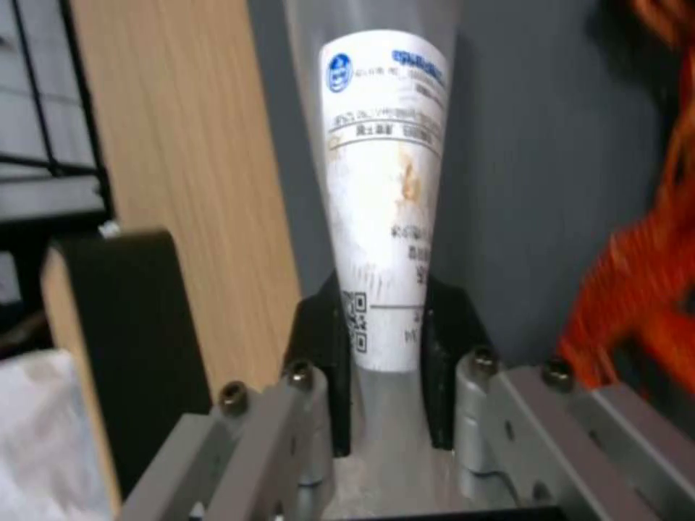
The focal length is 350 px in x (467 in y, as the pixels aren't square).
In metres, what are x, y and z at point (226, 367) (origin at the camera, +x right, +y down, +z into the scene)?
(-0.108, 0.070, 0.316)

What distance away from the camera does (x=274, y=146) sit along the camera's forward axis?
0.796ft

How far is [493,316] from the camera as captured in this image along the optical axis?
16.4cm

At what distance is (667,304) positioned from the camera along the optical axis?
0.390ft

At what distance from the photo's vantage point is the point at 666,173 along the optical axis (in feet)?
0.396

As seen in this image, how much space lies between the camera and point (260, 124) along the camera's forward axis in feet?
0.816

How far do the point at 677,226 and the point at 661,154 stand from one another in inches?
0.84

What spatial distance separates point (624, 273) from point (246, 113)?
0.763 feet

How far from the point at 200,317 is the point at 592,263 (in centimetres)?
30.7

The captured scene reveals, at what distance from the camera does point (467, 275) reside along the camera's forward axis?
169mm

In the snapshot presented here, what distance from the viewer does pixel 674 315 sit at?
118mm

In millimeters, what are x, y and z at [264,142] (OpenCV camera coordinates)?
(-58, -64, 249)

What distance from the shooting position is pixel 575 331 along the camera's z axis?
137mm

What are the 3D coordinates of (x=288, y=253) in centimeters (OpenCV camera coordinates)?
(-4.1, -0.5, 25.1)

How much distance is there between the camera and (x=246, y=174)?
266 millimetres
